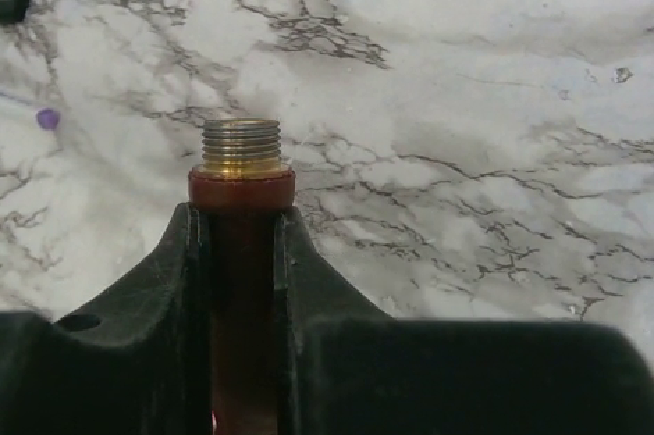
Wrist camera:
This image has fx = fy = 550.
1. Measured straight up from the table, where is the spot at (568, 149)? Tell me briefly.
Its height is 0.0 inches.
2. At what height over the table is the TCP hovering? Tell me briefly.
I'd estimate 4.6 inches.
